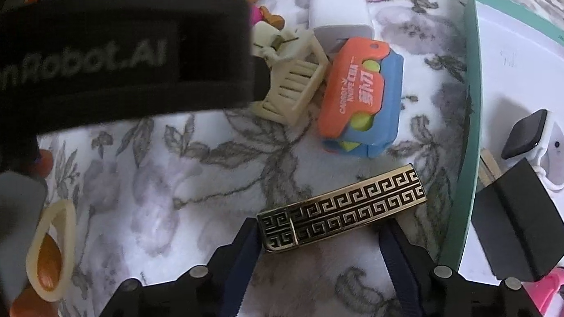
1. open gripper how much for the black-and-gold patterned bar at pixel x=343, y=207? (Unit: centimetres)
~2.0 centimetres
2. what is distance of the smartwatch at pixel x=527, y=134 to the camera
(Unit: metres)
~0.101 metres
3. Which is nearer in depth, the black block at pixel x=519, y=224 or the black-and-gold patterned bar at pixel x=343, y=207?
The black block
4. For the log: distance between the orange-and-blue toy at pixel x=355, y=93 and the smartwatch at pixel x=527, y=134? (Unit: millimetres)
~99 millimetres
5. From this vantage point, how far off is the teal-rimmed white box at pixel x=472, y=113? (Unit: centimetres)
~11.7 centimetres
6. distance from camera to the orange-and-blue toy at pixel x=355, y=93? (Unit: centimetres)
~12.5 centimetres
